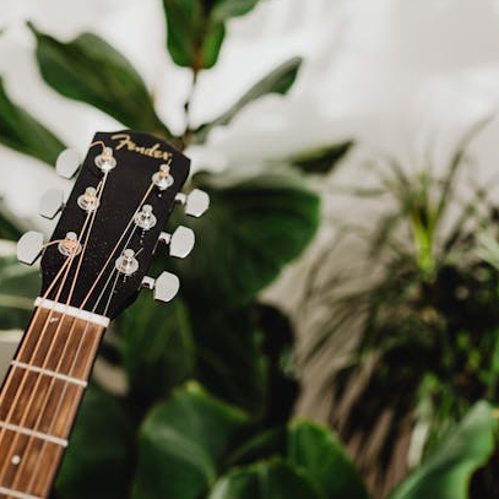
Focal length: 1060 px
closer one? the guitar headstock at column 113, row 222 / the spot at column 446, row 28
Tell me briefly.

The guitar headstock at column 113, row 222, I think.

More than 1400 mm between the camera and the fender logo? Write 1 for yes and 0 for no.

0

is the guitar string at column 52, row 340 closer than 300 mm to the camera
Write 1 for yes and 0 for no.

0

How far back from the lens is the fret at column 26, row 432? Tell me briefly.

Somewhere near 591 mm.

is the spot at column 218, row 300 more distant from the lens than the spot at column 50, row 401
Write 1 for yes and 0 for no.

1

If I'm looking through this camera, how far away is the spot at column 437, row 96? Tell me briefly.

1112 mm.

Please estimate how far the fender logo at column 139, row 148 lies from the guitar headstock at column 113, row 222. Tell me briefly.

About 54 mm, straight-line.

